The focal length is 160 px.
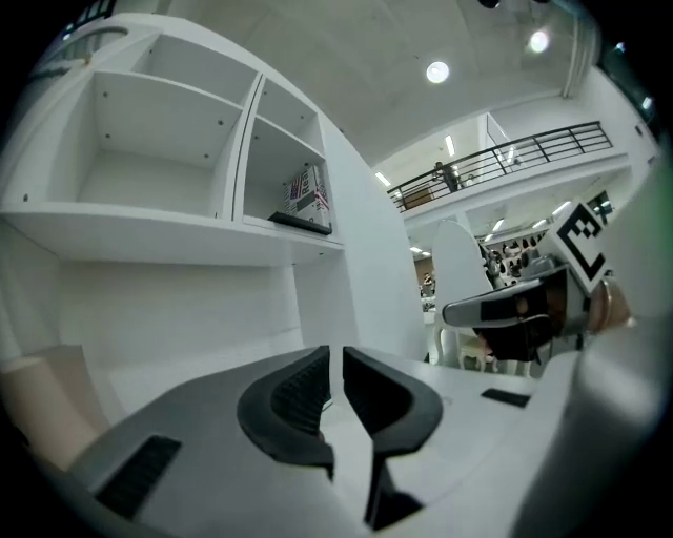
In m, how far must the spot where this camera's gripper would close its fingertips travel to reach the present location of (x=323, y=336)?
0.410

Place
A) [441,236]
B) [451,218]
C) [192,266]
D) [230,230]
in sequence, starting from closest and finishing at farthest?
[230,230] → [192,266] → [441,236] → [451,218]

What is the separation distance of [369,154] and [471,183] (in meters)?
2.888

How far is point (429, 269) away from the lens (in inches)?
195.32

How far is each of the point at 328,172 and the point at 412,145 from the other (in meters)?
5.095

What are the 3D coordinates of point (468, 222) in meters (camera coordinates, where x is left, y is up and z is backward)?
(-3.058, 1.073, -2.960)

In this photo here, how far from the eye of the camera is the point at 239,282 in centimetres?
44.4

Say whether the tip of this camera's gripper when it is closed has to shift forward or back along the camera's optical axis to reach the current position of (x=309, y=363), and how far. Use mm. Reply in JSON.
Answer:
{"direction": "back", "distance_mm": 27}

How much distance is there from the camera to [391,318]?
3.734 feet

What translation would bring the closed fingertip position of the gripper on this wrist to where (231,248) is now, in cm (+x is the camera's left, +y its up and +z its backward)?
(21.5, 9.4, -17.3)

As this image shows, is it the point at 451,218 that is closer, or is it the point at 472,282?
the point at 472,282

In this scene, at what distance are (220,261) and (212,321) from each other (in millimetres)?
171

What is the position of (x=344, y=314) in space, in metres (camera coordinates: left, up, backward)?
(-0.024, -0.129, -0.433)

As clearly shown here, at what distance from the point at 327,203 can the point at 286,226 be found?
20.9 cm

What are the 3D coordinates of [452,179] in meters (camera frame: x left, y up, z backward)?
(-2.882, 2.215, -3.088)

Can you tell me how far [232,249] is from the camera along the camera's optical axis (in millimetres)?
290

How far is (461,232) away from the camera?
109.8 cm

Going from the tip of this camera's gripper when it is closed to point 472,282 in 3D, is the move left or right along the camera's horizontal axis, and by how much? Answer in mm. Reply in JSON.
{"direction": "right", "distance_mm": 1093}

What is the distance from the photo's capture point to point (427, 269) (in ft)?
16.436

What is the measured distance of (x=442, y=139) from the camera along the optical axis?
3286mm

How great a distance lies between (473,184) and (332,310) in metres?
4.398

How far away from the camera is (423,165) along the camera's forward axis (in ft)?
13.122

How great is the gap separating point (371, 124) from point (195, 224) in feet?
16.931

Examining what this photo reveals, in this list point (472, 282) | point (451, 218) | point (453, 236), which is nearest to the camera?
point (472, 282)

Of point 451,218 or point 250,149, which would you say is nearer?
point 250,149

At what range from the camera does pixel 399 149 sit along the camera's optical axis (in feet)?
12.234

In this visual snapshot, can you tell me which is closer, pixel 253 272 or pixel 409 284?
pixel 253 272
